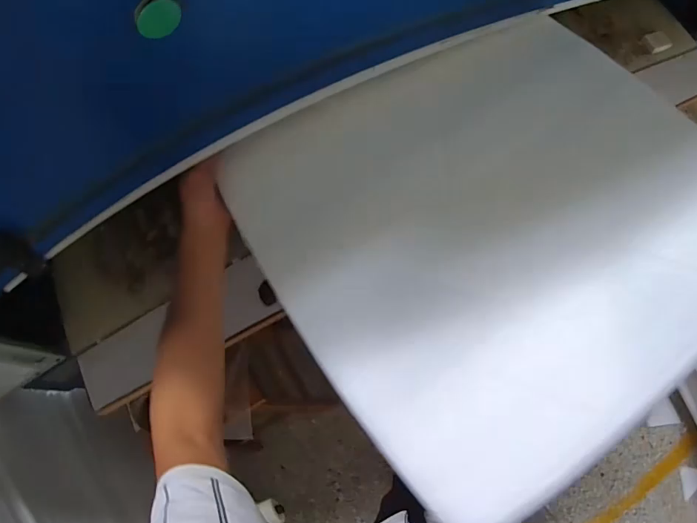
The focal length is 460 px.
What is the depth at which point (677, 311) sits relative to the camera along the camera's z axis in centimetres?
35.7

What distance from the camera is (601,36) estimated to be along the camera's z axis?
0.75 meters

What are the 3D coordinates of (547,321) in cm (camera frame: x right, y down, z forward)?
(18.6, 5.9, 39.9)

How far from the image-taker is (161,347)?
47.2 cm

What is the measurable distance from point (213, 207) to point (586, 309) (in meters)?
0.43

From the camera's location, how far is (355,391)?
43.8cm

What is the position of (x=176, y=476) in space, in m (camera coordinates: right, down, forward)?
(-0.160, 0.183, 0.347)

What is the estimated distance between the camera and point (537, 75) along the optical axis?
0.47 meters

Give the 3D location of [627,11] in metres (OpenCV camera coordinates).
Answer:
(0.546, -0.524, 0.703)

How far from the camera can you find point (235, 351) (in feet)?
2.96

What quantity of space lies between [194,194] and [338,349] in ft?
0.87

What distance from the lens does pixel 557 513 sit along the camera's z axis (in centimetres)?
128.8

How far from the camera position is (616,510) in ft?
4.19

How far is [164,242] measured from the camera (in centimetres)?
71.6
